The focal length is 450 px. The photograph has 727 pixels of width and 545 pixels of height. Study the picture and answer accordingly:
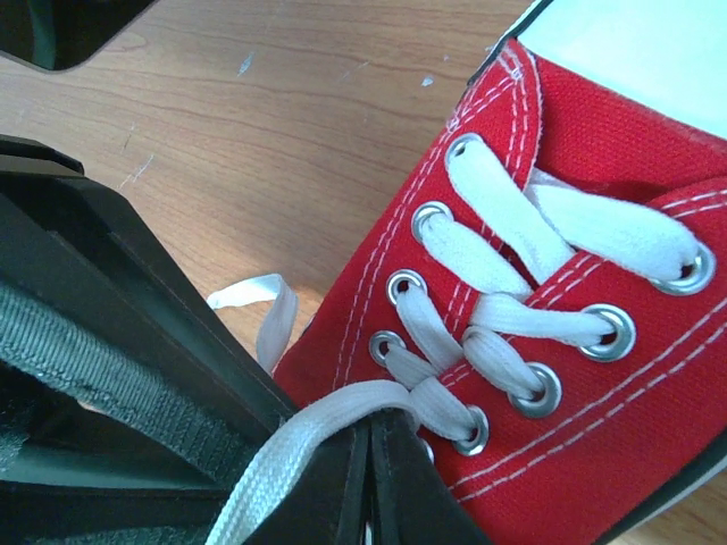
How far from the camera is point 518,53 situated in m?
0.09

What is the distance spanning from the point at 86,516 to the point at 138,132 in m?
0.24

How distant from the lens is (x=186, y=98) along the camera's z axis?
23.4cm

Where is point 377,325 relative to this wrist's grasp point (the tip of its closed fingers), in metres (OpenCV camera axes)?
(0.002, -0.022, 0.006)

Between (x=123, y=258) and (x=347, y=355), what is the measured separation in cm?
5.2

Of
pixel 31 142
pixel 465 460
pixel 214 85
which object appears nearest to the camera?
pixel 465 460

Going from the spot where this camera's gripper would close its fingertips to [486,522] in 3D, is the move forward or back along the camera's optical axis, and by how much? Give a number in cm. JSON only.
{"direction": "back", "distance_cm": 1.7}

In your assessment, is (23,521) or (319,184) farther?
(319,184)

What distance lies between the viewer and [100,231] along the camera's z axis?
84 mm

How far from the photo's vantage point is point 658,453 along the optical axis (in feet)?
0.24

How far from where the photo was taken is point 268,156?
0.633 ft

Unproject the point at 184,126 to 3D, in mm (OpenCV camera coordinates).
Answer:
(-94, -76, 231)

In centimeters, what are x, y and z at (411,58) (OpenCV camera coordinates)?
(1.7, -7.7, 16.0)

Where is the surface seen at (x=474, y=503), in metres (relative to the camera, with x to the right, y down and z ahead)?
(0.020, 0.042, 0.079)

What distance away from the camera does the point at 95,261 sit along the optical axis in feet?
0.28

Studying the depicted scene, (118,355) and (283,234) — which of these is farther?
(283,234)

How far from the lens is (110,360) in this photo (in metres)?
0.06

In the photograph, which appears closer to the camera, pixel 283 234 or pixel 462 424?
pixel 462 424

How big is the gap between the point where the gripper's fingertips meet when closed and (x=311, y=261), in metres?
0.09

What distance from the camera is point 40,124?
33.5 centimetres

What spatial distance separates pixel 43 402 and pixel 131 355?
0.05m

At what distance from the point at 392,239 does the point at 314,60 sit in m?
0.12

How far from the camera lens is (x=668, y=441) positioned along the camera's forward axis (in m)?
0.07

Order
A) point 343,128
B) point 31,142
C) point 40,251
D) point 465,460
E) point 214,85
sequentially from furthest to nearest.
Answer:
1. point 214,85
2. point 343,128
3. point 31,142
4. point 465,460
5. point 40,251

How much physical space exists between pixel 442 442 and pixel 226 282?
135 mm

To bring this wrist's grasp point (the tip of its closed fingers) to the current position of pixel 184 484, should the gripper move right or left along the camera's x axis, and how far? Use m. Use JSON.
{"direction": "left", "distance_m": 0.035}

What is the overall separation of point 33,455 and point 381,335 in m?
0.08
